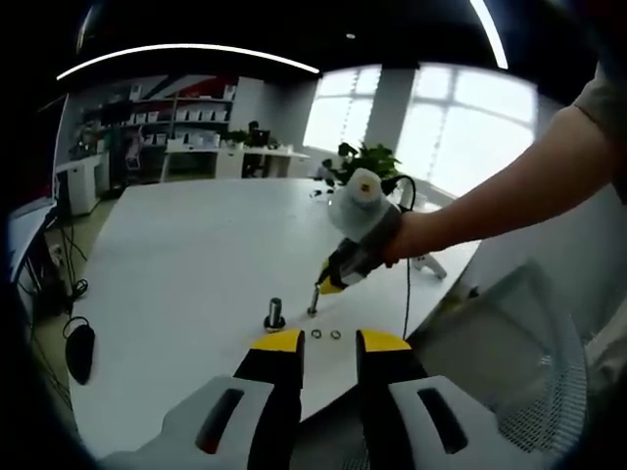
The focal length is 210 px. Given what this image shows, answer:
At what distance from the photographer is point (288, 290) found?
419 mm

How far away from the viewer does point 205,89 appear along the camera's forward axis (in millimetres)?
3671

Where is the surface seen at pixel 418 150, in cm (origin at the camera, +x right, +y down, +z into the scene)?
(130.9, -128.0, 261.5)

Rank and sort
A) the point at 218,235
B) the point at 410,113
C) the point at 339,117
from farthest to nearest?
the point at 339,117, the point at 410,113, the point at 218,235

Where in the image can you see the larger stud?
(275,314)

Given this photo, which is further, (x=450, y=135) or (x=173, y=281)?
(x=450, y=135)

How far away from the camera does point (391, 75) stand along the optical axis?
8.416ft

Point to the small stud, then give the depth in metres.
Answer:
(313, 302), 0.372 metres

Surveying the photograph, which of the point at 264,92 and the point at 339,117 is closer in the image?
the point at 339,117

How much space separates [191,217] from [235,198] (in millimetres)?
269

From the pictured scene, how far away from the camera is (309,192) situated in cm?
115.5

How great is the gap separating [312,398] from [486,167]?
2877 millimetres

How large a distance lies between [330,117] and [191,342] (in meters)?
4.563

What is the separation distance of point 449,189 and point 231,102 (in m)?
5.506

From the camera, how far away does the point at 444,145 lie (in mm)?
2321

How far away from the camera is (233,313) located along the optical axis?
0.325 meters

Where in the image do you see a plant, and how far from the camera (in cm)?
(367, 162), 104.6 cm

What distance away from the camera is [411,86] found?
2371mm

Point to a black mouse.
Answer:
[80, 348]

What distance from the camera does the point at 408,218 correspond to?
0.807 ft

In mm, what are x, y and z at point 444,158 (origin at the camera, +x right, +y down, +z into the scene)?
(1581, -1099, 2367)
